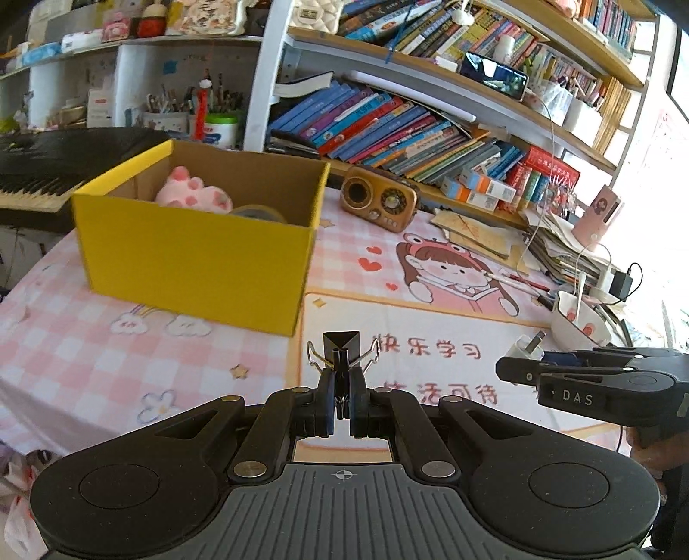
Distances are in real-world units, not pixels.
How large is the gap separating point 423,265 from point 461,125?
458 millimetres

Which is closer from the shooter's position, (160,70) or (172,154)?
(172,154)

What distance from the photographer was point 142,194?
1.119 feet

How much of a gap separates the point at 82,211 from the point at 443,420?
327 mm

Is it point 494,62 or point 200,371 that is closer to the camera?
point 200,371

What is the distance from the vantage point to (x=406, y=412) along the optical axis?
0.084 m

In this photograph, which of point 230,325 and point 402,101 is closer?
point 230,325

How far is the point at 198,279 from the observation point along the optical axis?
0.878ft

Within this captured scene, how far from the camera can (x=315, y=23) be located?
1.540 ft

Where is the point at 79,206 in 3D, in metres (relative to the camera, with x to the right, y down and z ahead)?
(-0.250, -0.086, 0.215)

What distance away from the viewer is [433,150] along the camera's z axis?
717 mm

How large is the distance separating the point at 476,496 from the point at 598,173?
45.67 inches

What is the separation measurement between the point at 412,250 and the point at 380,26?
1.658ft

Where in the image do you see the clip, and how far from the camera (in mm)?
(341, 345), 131 mm

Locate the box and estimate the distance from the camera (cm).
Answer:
(194, 254), 25.1 cm

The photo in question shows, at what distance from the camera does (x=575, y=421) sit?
0.307 m

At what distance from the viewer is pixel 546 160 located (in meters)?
0.727

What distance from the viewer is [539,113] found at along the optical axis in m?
0.556

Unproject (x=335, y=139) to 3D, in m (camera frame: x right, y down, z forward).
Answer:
(-0.024, -0.372, 0.694)
